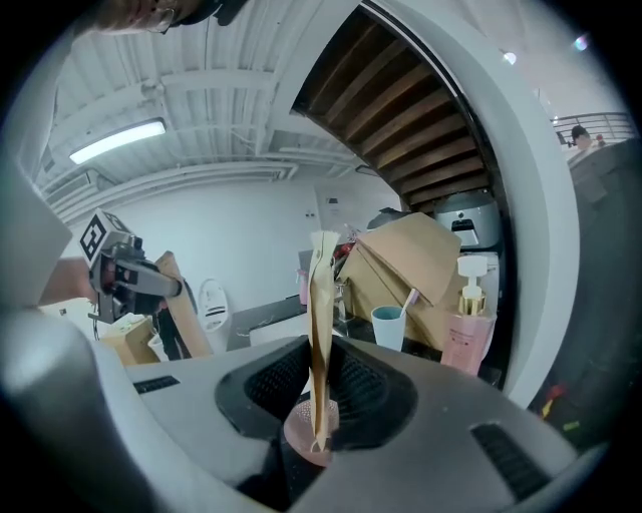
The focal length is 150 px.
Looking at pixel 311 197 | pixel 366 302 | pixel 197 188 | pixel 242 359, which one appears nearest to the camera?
pixel 242 359

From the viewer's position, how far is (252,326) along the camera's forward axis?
0.638 meters

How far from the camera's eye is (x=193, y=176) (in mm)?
1712

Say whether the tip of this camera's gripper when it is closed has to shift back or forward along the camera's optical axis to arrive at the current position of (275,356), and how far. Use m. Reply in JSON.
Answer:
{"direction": "back", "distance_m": 0.030}

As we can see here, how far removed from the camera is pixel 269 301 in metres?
2.524

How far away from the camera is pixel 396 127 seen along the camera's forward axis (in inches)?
47.00

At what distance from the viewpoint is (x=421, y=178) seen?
1720 mm

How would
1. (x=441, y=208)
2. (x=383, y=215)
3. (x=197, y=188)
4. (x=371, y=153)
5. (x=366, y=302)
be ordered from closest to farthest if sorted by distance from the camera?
(x=366, y=302)
(x=441, y=208)
(x=383, y=215)
(x=371, y=153)
(x=197, y=188)

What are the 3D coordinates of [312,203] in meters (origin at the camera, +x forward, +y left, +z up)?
(2.892, 0.182, 1.075)

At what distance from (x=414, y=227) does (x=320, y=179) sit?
2.918 metres

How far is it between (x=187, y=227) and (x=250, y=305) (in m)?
1.652

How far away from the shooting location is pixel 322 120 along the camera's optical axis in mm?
1425

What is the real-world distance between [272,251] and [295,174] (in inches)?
62.22

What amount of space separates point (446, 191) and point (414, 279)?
7.230 ft

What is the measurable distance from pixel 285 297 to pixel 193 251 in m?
1.736

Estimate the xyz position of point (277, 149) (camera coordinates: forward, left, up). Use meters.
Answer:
(2.008, 0.688, 1.686)

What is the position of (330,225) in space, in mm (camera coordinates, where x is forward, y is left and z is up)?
(3072, -183, 663)

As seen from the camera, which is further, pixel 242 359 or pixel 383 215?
pixel 383 215

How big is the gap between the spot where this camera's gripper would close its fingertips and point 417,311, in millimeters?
364

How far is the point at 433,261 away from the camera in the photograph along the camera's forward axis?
0.389m

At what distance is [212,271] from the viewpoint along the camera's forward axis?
2107mm

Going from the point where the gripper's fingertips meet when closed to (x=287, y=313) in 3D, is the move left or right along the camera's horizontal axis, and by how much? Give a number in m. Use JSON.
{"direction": "left", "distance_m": 0.173}

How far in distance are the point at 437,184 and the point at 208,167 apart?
10.844 ft

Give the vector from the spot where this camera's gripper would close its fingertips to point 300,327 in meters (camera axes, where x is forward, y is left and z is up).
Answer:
(0.514, 0.085, -0.248)

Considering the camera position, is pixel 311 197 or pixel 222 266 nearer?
pixel 222 266

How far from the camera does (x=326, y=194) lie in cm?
302.3

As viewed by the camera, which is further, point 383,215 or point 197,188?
point 197,188
